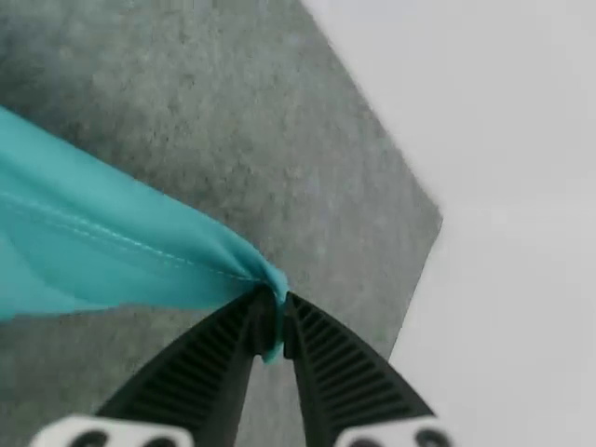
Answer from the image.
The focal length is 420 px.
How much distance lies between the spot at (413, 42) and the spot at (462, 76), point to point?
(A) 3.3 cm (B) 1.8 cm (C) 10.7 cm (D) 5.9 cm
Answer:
(D)
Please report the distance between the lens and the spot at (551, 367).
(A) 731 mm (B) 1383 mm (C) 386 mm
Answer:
(C)
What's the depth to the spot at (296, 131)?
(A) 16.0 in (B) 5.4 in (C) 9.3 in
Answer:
(A)
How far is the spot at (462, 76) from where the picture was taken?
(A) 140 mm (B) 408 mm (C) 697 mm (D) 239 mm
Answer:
(B)
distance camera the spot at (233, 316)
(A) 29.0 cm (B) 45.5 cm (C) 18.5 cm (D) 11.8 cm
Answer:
(D)
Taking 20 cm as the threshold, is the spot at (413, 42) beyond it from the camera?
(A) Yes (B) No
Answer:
(A)
